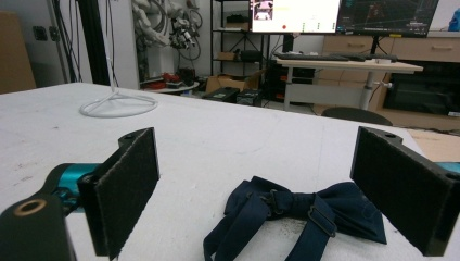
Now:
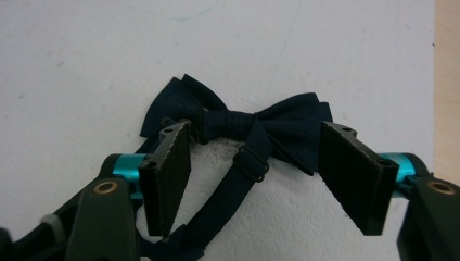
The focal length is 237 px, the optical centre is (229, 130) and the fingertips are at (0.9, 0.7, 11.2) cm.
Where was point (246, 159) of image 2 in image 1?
[317, 216]
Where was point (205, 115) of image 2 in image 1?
[276, 194]
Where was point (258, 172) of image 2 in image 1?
[329, 227]
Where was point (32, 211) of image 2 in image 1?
out of view
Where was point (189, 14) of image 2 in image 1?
[246, 151]
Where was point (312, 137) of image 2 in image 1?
[365, 210]
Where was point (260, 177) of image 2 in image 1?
[333, 234]
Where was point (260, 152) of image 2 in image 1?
[327, 214]
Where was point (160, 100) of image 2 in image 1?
[236, 192]
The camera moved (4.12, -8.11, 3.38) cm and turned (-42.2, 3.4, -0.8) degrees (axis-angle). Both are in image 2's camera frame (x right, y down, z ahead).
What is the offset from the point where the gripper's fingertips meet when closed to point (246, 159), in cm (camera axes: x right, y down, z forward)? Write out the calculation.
Match in image 1: (317, 216)
Lens distortion: small
With the camera's turn undone = (317, 216) rotated by (42.2, -3.4, 0.8) degrees = (302, 34)
Shift in y = 34 − 159 = -125 px
Pixels from centre = 34 − 130 = -96 px
Depth = (focal length × move down − pixels from centre × move ahead) ÷ shift = (237 × (-8.11) − (-96) × 3.38) ÷ (-125) = (-1922.07 − (-324.48)) ÷ (-125) = -1597.59 ÷ (-125) = 12.8 cm
Right of the camera = (x − centre x) × depth ÷ focal length = (246 − 229) × 12.8 ÷ 237 = 0.9 cm
Down from the camera = (y − centre y) × depth ÷ focal length = (159 − 130) × 12.8 ÷ 237 = 1.6 cm
From the fingertips = (right, down, depth) − fingertips = (0.9, 1.6, 12.8) − (0.9, 0.7, 11.2) = (0.0, 0.9, 1.6) cm
Between the fingers? maybe
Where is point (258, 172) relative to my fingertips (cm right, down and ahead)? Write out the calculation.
Match in image 1: (329, 227)
Lens distortion: small
With the camera's turn undone = (329, 227) rotated by (42.2, -3.4, 0.8) degrees = (311, 45)
Shift in y = 45 − 172 = -127 px
Pixels from centre = 45 − 130 = -85 px
Depth = (focal length × move down − pixels from centre × move ahead) ÷ shift = (237 × (-8.11) − (-85) × 3.38) ÷ (-127) = (-1922.07 − (-287.3)) ÷ (-127) = -1634.77 ÷ (-127) = 12.9 cm
Right of the camera = (x − centre x) × depth ÷ focal length = (258 − 229) × 12.9 ÷ 237 = 1.6 cm
Down from the camera = (y − centre y) × depth ÷ focal length = (172 − 130) × 12.9 ÷ 237 = 2.3 cm
From the fingertips = (right, down, depth) − fingertips = (1.6, 2.3, 12.9) − (0.9, 0.7, 11.2) = (0.7, 1.6, 1.7) cm
Between the fingers? no
